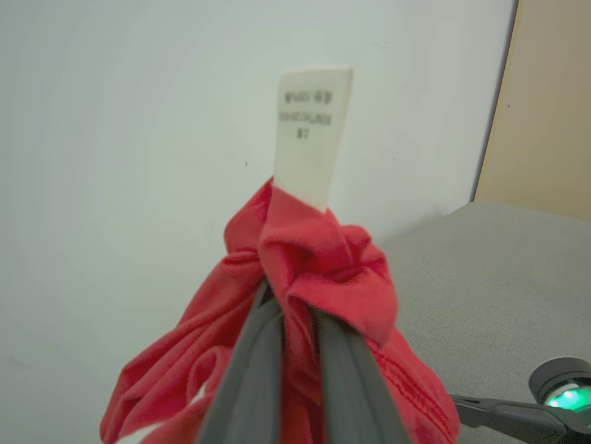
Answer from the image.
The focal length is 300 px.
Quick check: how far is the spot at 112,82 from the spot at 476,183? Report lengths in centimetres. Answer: 147.4 centimetres
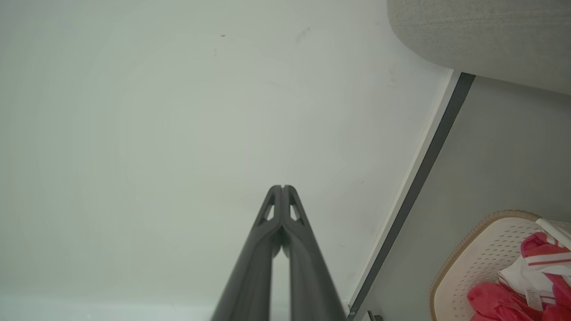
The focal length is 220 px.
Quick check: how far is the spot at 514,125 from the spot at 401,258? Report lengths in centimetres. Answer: 52.4 centimetres
